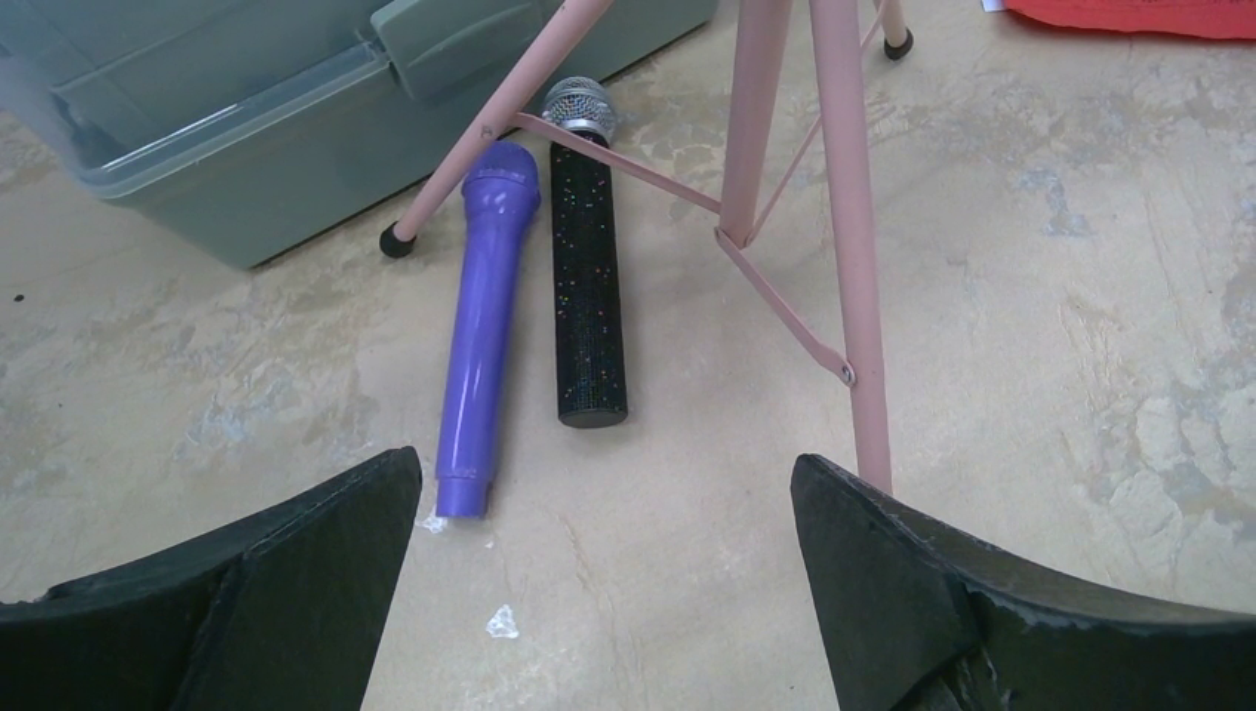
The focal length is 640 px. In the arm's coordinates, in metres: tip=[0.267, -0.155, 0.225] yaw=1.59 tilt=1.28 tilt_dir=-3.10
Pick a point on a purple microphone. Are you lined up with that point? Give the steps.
Purple microphone: pixel (504, 184)
Going straight down, the gripper lands at: (652, 572)
Offset right in the image ≈ -0.086 m
Offset up in the image ≈ 0.221 m
Image right, in the arm's axes = (cos(yaw), sin(yaw)) = (cos(1.59), sin(1.59)) = (-0.019, 1.000)
Image up, in the arm's axes = (-sin(yaw), cos(yaw)) = (-1.000, -0.019)
Move = offset right × image right + offset up × image up = -0.086 × (-0.019, 1.000) + 0.221 × (-1.000, -0.019) = (-0.219, -0.090) m
New position = tip + move = (0.267, -0.155) + (-0.219, -0.090) = (0.048, -0.245) m
Distance to move = √((-0.219)² + (-0.090)²) = 0.237 m
Lined up (within 0.02 m)? 0.237 ≥ 0.02, so no
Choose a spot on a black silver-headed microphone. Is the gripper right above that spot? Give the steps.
Black silver-headed microphone: pixel (578, 102)
Going straight down, the gripper lands at: (652, 572)
Offset right in the image ≈ -0.042 m
Offset up in the image ≈ 0.279 m
Image right, in the arm's axes = (cos(yaw), sin(yaw)) = (cos(1.59), sin(1.59)) = (-0.019, 1.000)
Image up, in the arm's axes = (-sin(yaw), cos(yaw)) = (-1.000, -0.019)
Move = offset right × image right + offset up × image up = -0.042 × (-0.019, 1.000) + 0.279 × (-1.000, -0.019) = (-0.278, -0.047) m
New position = tip + move = (0.267, -0.155) + (-0.278, -0.047) = (-0.011, -0.202) m
Distance to move = √((-0.278)² + (-0.047)²) = 0.282 m
Lined up (within 0.02 m)? 0.282 ≥ 0.02, so no
